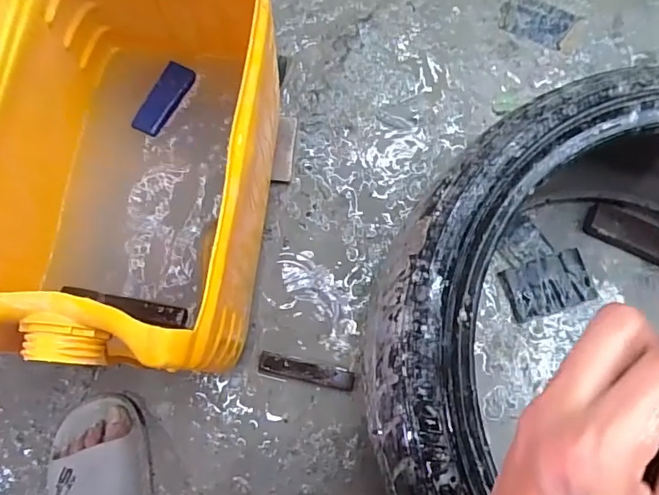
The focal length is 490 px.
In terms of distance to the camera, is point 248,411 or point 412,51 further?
point 412,51

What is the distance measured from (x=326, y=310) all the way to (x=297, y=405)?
0.400ft

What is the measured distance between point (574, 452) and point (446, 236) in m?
0.266

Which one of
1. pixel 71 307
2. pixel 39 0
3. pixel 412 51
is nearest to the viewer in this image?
pixel 71 307

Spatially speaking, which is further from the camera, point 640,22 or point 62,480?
point 640,22

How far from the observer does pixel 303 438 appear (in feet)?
1.954

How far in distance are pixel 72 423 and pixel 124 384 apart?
7.1 cm

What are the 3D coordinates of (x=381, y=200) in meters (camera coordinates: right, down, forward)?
(0.071, -0.064, 0.676)

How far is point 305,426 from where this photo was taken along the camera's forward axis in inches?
23.62

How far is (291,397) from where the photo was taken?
1.993 ft

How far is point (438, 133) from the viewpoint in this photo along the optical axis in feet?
2.303

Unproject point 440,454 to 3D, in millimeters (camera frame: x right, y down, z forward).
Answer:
(85, 158, 376)

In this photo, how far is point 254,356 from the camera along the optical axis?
617mm

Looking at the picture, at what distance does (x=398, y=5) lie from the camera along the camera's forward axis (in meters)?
0.756

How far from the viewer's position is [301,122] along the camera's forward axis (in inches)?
27.45

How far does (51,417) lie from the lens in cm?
60.2

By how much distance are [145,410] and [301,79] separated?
49.1 cm

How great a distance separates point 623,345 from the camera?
189mm

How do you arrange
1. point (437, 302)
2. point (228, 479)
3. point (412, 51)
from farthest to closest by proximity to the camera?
point (412, 51), point (228, 479), point (437, 302)

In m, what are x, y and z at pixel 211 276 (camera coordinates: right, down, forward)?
(-0.098, 0.024, 0.407)

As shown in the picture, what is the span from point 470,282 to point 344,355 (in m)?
0.251

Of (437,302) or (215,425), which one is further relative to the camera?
(215,425)
